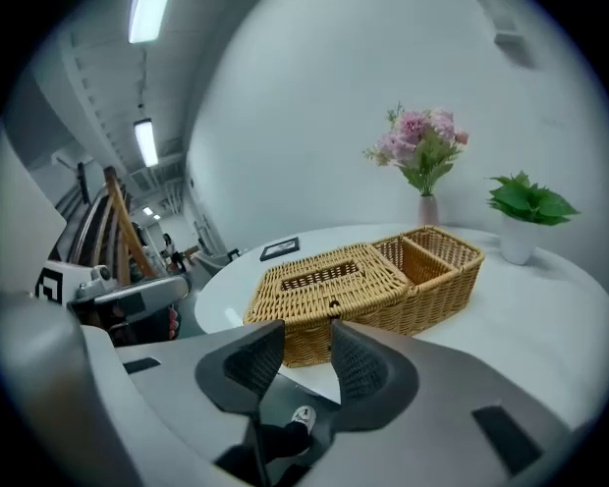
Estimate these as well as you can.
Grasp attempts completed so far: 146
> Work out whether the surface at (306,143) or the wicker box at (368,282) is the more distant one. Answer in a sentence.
The more distant is the surface at (306,143).
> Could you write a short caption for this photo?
A robot gripper reaches toward a round white table set with household decorations.
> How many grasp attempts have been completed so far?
So far, 146 grasp attempts have been completed.
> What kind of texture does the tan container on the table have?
A woven, wicker-like texture.
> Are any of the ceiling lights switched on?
Yes, they are on.
